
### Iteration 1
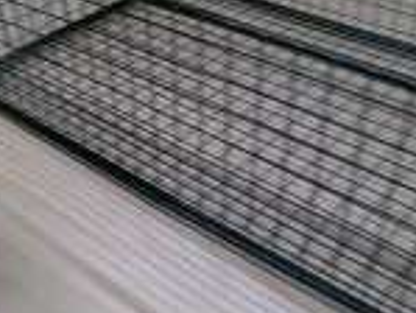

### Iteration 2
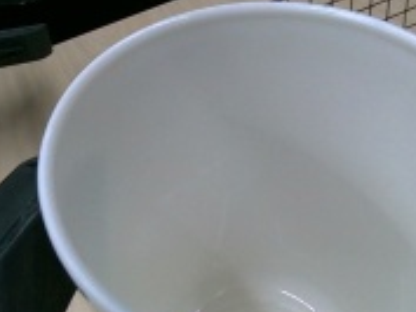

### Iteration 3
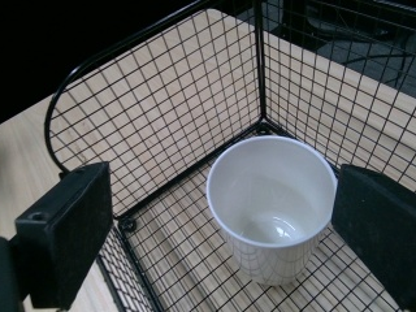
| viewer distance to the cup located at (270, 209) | 24.3 centimeters |
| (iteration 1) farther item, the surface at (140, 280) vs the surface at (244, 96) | The surface at (244, 96) |
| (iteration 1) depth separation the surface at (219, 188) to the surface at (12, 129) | 4.6 centimeters |
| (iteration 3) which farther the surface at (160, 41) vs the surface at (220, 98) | The surface at (160, 41) |
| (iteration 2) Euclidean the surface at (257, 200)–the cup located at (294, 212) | 0.9 centimeters |
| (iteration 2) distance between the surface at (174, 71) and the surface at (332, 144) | 3.4 centimeters |
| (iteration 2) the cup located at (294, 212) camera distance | 12.0 centimeters |
